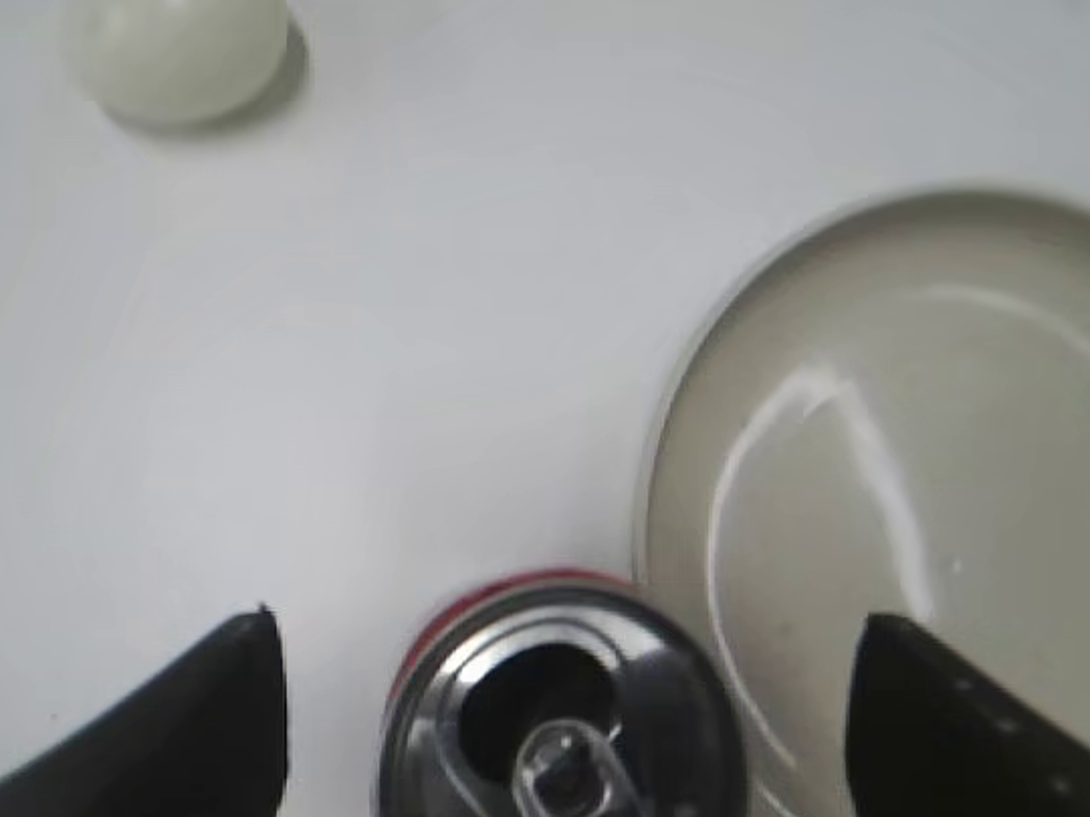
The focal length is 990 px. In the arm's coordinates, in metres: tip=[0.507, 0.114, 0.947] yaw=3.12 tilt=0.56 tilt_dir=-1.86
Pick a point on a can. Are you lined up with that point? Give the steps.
Can: at (560, 787)
Going straight down, the gripper lands at: (515, 670)
Error right in the picture: about 0.006 m
Error up in the picture: about -0.017 m
Picture right, in the arm's axes = (cos(yaw), sin(yaw)) = (cos(3.12), sin(3.12)) = (-1.000, 0.022)
Picture up, in the arm's axes = (-sin(yaw), cos(yaw)) = (-0.022, -1.000)
Move = error right * picture right + error up * picture up = 0.006 * (-1.000, 0.022) + (-0.017) * (-0.022, -1.000) = (-0.006, 0.017) m
Goal = tip + move = (0.507, 0.114) + (-0.006, 0.017) = (0.501, 0.131) m
Length of the move = sqrt((-0.006)^2 + 0.017^2) = 0.018 m
Lined up (within 0.02 m)? 0.018 < 0.02, so yes
